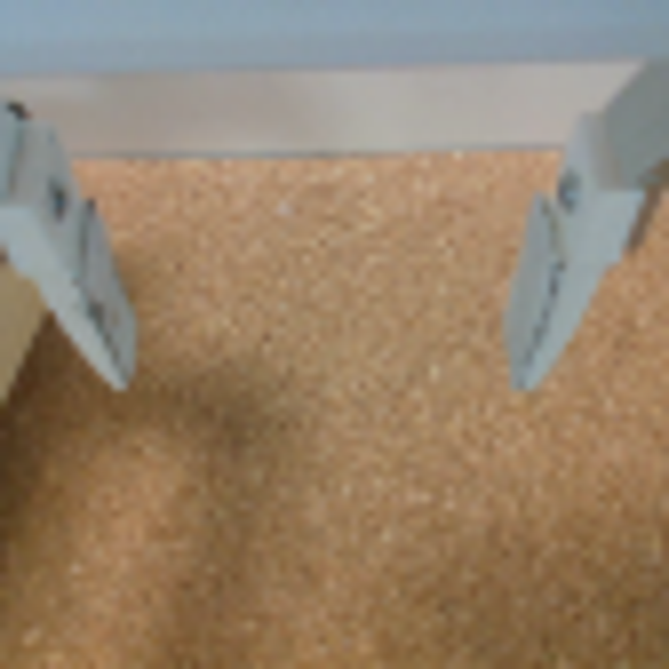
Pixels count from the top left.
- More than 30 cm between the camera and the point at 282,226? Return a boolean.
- True
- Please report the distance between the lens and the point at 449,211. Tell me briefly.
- Its depth is about 39.6 cm.
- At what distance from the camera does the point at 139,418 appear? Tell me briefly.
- I'd say 35.2 cm.
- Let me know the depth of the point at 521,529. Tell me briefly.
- I'd say 29.9 cm.
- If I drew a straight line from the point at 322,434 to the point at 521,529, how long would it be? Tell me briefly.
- Approximately 8.5 cm.
